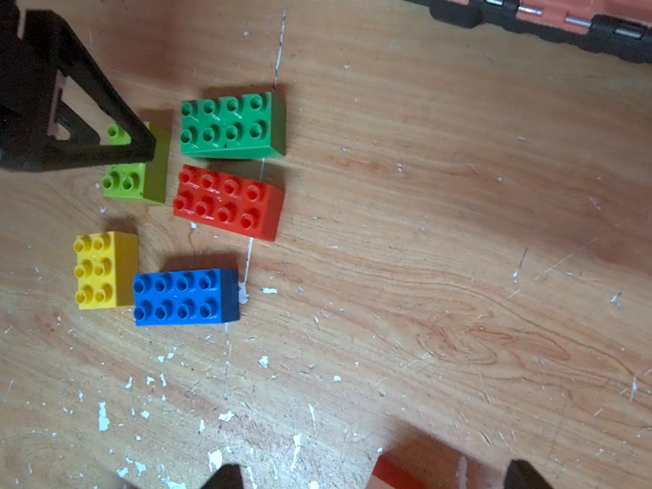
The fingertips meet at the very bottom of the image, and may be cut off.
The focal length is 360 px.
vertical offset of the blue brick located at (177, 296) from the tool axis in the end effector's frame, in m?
The gripper's vertical error to the blue brick located at (177, 296), expressed in its own frame, is 0.027 m down.
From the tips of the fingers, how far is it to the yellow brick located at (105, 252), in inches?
The fingertips are 10.0 in from the yellow brick located at (105, 252).
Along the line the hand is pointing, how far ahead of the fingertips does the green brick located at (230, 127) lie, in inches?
Roughly 6.9 in ahead of the tips.
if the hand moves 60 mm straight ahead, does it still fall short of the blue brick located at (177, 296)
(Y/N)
Y
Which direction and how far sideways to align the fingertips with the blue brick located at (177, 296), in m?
That's 0.131 m to the left.
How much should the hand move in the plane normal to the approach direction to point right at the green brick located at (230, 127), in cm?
To center the green brick located at (230, 127) on the tool axis, the gripper moves 9.2 cm to the left and 6.6 cm up.
